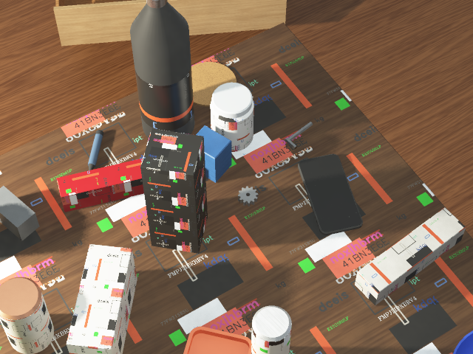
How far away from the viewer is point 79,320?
1398 mm

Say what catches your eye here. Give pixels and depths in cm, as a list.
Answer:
- box (409, 256): 151.4 cm
- block (16, 214): 155.8 cm

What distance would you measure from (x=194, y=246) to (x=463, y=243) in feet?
1.374

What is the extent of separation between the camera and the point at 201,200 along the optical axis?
1.500 meters

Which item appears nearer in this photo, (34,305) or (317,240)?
(34,305)

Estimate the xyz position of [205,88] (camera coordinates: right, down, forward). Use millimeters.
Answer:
(-53, -152, 1743)

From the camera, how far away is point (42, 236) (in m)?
1.583

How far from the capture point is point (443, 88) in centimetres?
293.6

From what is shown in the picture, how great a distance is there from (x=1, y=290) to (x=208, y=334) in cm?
30.5

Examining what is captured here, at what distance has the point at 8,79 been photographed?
2959mm

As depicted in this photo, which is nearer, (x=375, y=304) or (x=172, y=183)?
(x=172, y=183)

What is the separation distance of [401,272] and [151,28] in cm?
51.4

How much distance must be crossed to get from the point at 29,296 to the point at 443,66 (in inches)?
74.46

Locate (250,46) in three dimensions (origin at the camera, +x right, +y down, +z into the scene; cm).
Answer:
(2.6, -23.2, 180.2)

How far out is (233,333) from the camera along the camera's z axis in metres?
1.473

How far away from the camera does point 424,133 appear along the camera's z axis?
284.4 centimetres

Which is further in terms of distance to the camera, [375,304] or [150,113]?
[150,113]

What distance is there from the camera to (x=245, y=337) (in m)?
1.470
